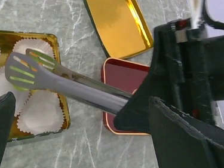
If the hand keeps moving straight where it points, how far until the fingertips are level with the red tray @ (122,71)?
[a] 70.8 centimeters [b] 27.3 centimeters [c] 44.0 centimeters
b
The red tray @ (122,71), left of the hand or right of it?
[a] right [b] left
a
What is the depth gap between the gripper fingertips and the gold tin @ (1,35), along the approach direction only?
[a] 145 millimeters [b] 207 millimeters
b
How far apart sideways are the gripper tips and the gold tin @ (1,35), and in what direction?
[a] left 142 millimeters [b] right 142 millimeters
a
